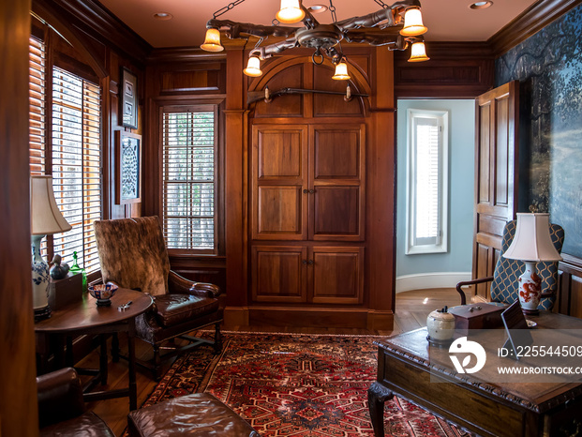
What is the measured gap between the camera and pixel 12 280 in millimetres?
645

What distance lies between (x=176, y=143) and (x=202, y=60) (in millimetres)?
901

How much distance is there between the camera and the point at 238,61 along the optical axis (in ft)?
14.8

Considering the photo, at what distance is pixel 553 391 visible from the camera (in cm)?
174

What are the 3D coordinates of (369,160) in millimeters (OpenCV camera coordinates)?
(748, -549, 4472)

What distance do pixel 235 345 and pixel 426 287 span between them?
3360mm

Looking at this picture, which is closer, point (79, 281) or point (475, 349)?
point (475, 349)

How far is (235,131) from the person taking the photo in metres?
4.53

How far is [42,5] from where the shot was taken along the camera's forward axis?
3.03 meters

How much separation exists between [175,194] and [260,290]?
1361 millimetres

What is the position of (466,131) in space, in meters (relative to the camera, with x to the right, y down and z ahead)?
(2.38, -1.18, 6.41)

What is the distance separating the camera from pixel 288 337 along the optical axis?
4.24 m

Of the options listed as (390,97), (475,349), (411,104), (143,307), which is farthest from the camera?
(411,104)

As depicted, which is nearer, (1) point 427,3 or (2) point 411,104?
(1) point 427,3

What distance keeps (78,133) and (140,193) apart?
4.11 ft

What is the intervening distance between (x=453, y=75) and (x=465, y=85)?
6.3 inches

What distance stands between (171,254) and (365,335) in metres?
2.16

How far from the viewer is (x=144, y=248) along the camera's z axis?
391cm

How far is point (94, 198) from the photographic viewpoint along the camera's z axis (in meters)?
3.89

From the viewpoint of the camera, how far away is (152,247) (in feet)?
13.1

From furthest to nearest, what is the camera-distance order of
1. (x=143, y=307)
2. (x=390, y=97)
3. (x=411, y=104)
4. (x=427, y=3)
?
1. (x=411, y=104)
2. (x=390, y=97)
3. (x=427, y=3)
4. (x=143, y=307)

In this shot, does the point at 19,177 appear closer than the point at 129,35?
Yes

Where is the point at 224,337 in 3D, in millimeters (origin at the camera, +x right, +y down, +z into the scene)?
(-602, 1071, 4220)
